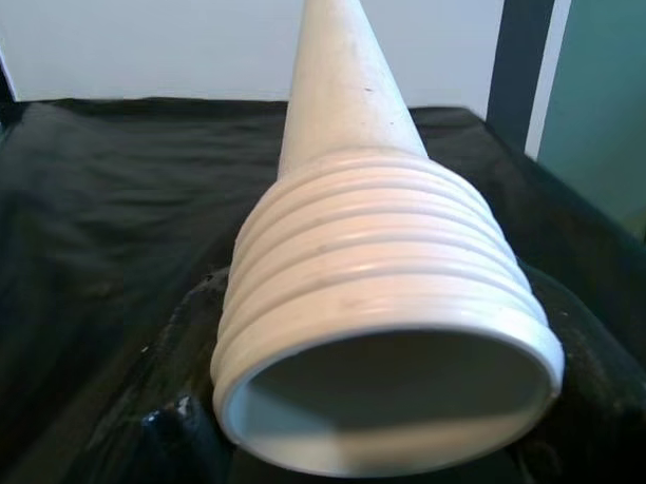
- the spot at (373, 438) observed depth: 72 mm
- the spot at (257, 403) camera distance: 66 mm
- estimated depth of the spot at (588, 24): 574 mm
- the spot at (285, 224) distance to camera: 61 mm
- nearer to lens (the spot at (497, 4) / the spot at (616, 375)): the spot at (616, 375)
- viewer distance to the spot at (303, 463): 68 mm
- 3D distance between the spot at (257, 403) and the spot at (373, 438): 21 mm
